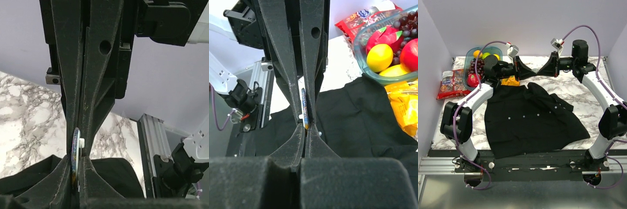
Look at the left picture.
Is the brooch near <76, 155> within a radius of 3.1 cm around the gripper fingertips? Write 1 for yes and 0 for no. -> 1
